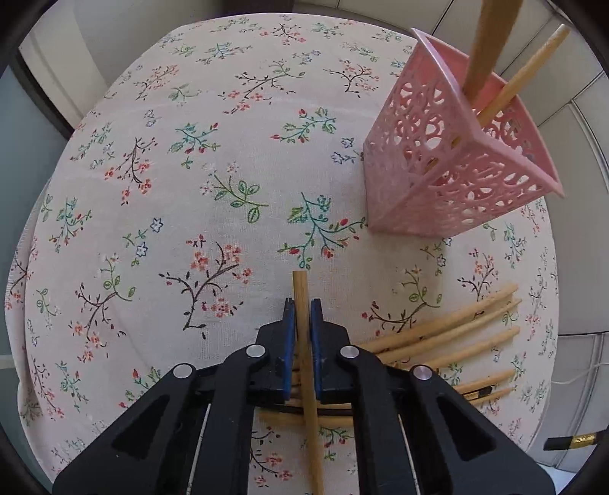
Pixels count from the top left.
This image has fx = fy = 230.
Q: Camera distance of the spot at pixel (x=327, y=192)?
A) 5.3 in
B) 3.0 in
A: A
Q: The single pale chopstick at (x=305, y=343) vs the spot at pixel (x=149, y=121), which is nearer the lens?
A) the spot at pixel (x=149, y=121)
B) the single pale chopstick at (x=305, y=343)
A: B
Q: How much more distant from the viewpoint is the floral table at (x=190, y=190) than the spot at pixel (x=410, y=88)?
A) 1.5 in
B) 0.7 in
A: A
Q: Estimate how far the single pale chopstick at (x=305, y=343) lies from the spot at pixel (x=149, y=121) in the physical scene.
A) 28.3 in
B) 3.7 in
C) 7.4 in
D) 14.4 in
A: C
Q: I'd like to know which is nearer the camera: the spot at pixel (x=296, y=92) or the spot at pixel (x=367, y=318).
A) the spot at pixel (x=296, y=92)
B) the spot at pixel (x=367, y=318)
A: B
